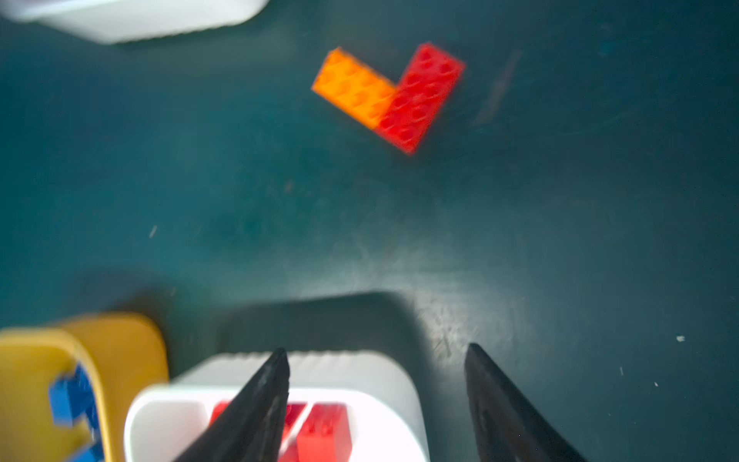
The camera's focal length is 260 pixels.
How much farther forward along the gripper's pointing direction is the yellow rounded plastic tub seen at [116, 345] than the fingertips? 10.5 centimeters
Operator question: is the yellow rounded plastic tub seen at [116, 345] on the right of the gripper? no
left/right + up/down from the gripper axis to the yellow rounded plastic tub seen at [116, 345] left 23.6 centimeters; down 12.7 centimeters
